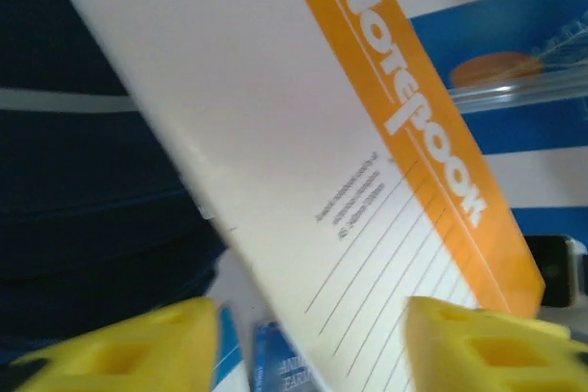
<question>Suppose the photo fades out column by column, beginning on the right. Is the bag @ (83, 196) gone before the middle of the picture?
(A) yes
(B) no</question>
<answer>(B) no</answer>
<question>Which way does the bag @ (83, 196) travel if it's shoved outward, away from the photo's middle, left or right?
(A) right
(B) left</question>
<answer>(B) left</answer>
